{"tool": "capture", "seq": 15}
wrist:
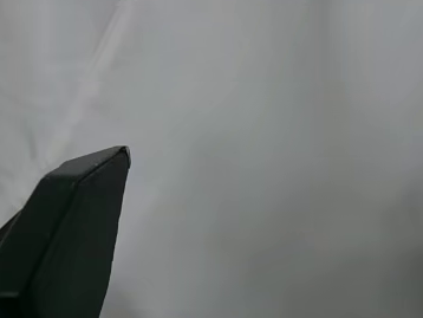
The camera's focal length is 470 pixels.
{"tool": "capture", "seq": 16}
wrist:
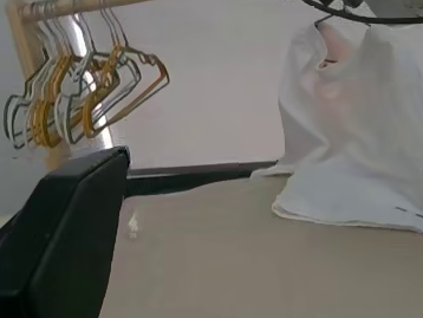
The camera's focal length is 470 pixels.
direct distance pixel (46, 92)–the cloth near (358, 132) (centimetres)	44.5
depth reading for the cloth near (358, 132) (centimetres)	65.7
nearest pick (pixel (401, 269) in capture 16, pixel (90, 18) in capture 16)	pixel (401, 269) in capture 16
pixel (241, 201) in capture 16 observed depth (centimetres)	66.2
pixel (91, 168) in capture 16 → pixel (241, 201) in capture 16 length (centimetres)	58.3
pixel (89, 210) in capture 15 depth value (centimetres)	7.8
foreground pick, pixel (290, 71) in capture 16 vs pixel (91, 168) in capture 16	pixel (91, 168) in capture 16
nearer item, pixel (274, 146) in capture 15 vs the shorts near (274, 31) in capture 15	pixel (274, 146) in capture 15
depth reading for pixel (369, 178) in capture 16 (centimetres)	64.0
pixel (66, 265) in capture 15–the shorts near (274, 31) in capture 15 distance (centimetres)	12.2
